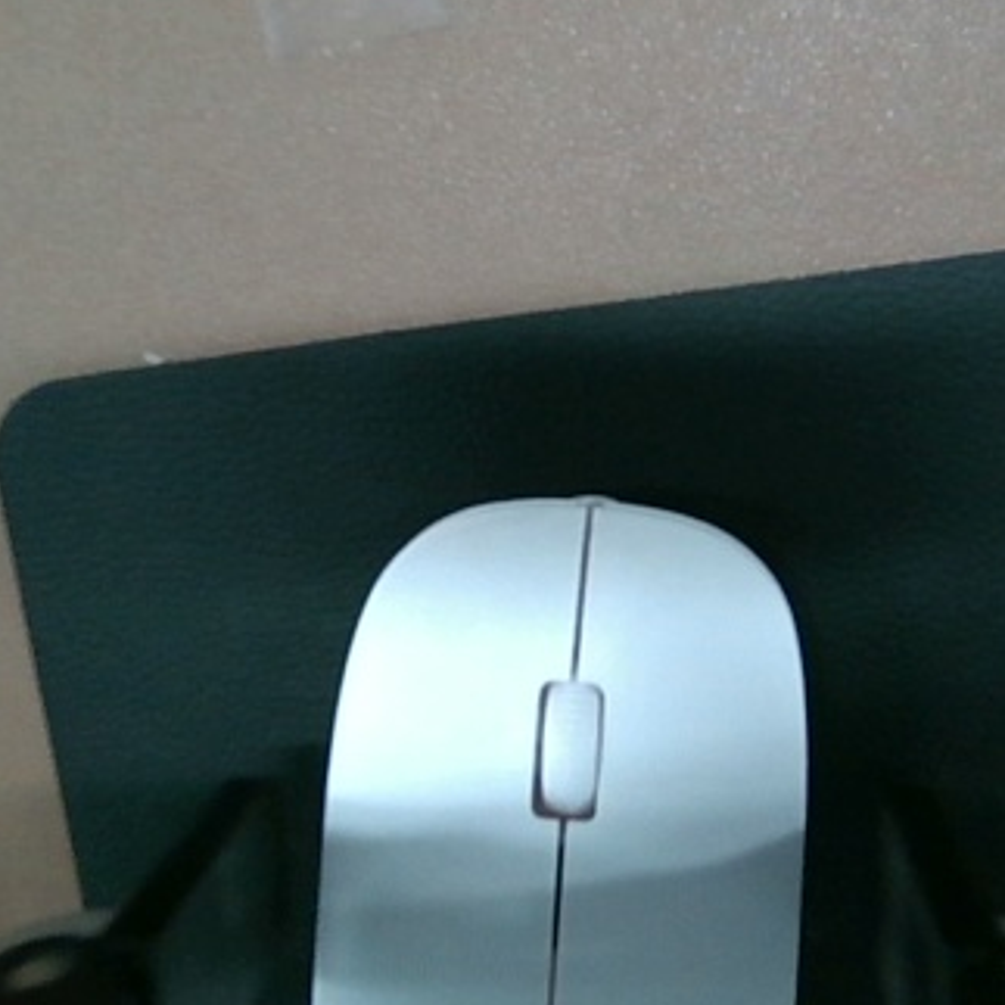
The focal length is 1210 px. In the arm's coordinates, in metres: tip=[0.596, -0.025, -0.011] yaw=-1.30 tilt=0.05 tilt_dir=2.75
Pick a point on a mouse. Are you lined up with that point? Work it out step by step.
Mouse: at (558, 919)
Going straight down, the gripper lands at: (578, 827)
Offset right in the image ≈ 0.000 m
Offset up in the image ≈ 0.002 m
Image right, in the arm's axes = (cos(yaw), sin(yaw)) = (cos(-1.30), sin(-1.30)) = (0.267, -0.964)
Image up, in the arm's axes = (-sin(yaw), cos(yaw)) = (0.964, 0.267)
Move = offset right · image right + offset up · image up = 0.000 · (0.267, -0.964) + 0.002 · (0.964, 0.267) = (0.002, 0.001) m
New position = tip + move = (0.596, -0.025) + (0.002, 0.001) = (0.598, -0.024) m
Distance to move = √(0.002² + 0.001²) = 0.002 m
Lined up (within 0.02 m)? 0.002 < 0.02, so yes
